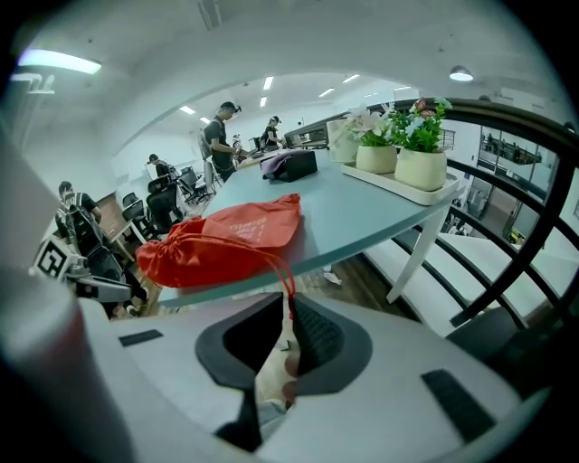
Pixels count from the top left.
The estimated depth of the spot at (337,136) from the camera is 49.7 centimeters.
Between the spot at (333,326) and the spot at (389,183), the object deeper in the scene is the spot at (389,183).
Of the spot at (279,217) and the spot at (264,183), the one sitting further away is the spot at (264,183).
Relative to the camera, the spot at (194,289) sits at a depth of 16.9 centimeters.
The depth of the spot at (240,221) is 26.4 centimeters.
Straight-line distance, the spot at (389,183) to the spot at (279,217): 25.8 centimeters.
